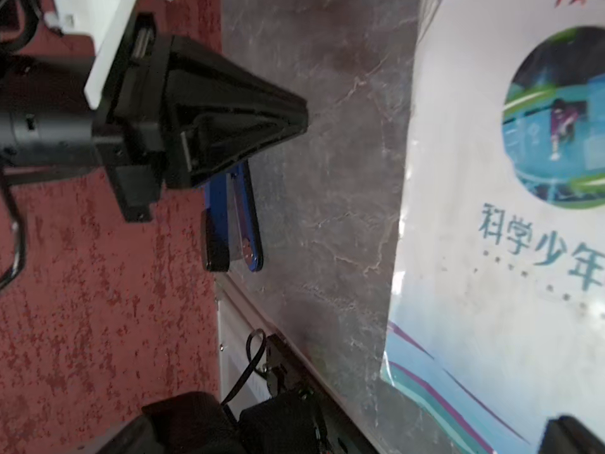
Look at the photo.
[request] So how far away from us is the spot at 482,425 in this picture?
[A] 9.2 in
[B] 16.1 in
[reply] A
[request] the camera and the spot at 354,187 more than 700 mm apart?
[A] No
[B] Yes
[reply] A
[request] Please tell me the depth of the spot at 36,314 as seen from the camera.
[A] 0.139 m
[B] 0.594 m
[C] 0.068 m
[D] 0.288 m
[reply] B
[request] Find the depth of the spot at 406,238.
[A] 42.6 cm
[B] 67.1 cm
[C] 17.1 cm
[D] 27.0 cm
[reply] D
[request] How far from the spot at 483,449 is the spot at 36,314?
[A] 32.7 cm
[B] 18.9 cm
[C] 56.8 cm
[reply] C
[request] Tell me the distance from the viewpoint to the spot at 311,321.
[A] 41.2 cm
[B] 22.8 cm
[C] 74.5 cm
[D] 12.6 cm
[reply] A
